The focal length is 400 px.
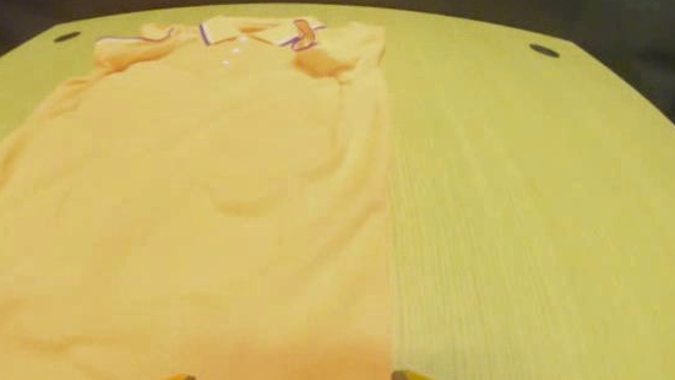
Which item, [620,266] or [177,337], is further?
[620,266]

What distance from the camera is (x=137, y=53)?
37.0 cm

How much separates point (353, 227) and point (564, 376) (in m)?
0.144

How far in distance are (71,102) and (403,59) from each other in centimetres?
36.3

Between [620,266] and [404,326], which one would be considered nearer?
[404,326]

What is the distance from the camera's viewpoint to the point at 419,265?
19.6 cm

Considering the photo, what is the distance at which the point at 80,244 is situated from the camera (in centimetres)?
18.2

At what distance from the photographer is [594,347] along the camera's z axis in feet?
0.516

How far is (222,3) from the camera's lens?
2.151ft

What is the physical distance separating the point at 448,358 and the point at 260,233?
0.119 metres

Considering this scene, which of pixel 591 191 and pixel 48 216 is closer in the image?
pixel 48 216

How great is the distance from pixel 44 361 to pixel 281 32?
0.476m

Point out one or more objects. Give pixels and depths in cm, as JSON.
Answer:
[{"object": "collar", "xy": [251, 30], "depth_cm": 48.6}]

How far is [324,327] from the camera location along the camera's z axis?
0.529 ft

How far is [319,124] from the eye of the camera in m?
0.300

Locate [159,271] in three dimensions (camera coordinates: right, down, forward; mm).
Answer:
(-88, 46, 179)

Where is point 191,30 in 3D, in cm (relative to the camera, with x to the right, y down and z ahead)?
(-19.2, -25.4, 47.4)

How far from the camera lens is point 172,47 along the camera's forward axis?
41.1 centimetres
